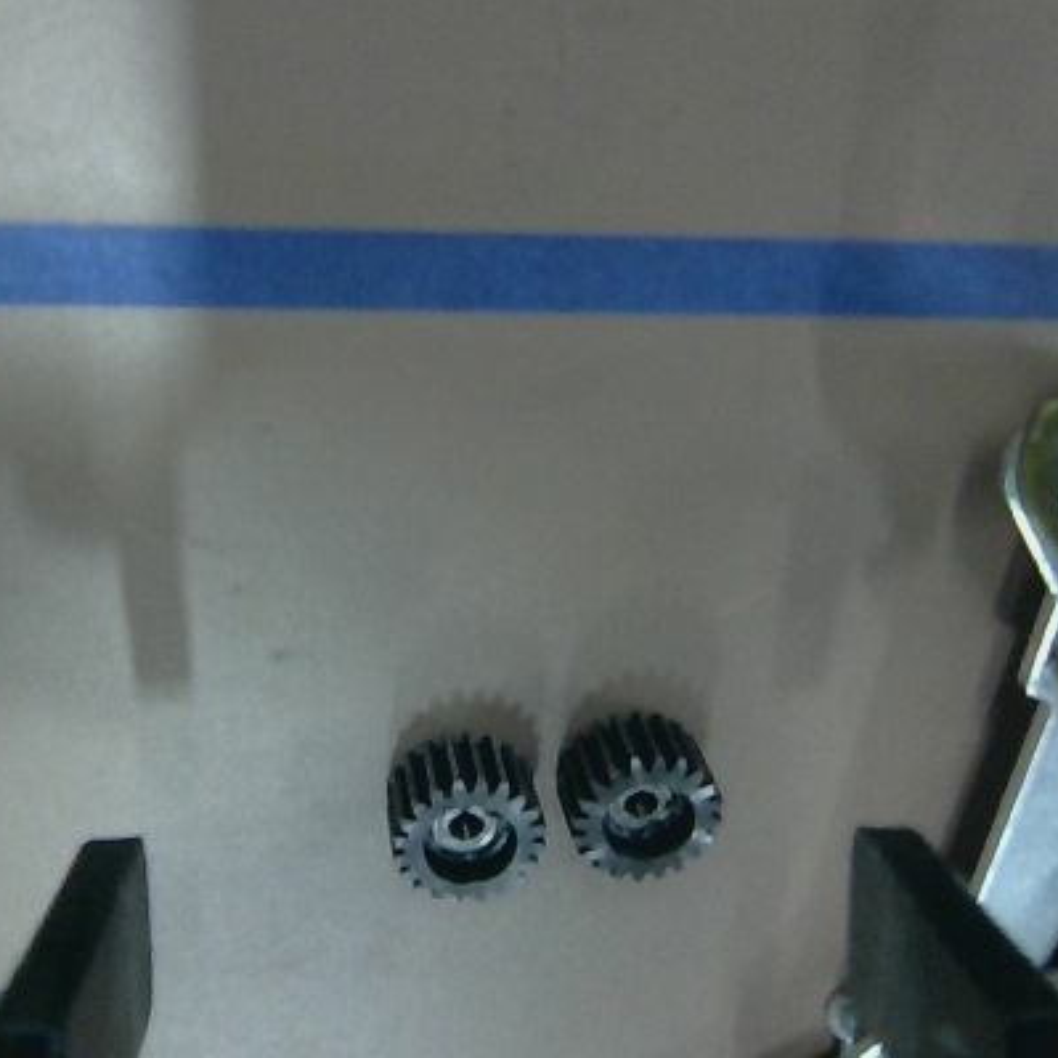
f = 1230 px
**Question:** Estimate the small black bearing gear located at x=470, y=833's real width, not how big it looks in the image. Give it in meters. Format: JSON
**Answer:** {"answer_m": 0.021}

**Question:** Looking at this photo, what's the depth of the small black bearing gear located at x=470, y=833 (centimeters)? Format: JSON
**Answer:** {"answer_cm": 17.3}

